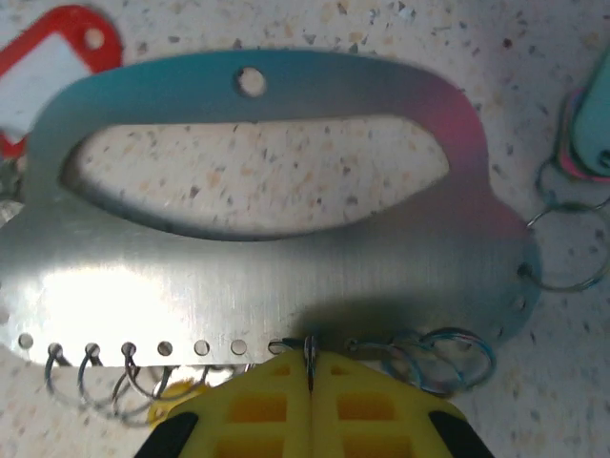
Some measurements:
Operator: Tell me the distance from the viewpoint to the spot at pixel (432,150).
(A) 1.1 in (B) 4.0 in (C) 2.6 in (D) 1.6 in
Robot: B
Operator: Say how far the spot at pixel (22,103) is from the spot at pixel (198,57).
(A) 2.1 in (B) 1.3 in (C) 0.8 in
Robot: A
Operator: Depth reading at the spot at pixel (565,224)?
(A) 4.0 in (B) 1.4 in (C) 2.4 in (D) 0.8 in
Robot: A
